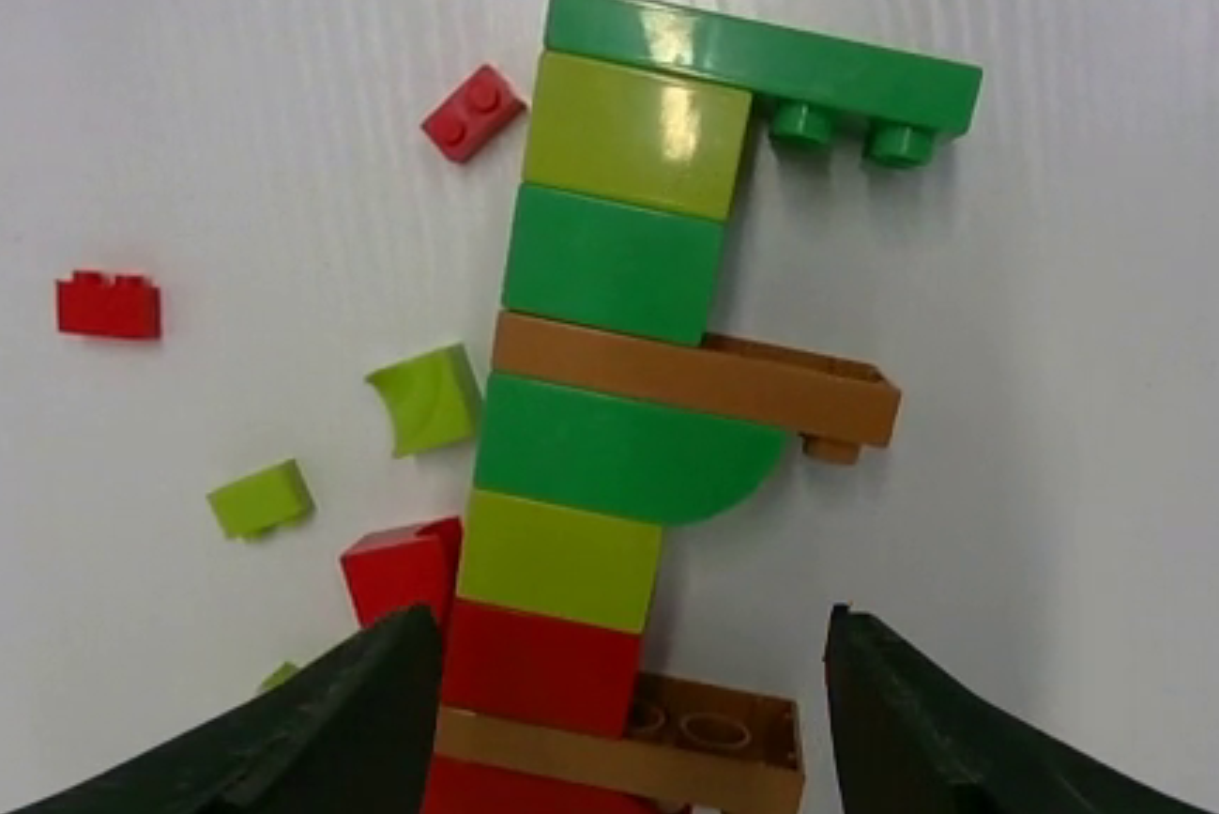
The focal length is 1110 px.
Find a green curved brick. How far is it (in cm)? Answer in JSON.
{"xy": [564, 446], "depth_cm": 17.4}
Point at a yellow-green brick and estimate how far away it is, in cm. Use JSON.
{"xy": [632, 136], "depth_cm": 16.2}
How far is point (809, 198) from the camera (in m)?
0.192
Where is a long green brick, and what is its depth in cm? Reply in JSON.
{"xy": [826, 80], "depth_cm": 15.9}
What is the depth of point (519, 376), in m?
0.172
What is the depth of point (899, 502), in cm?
20.5
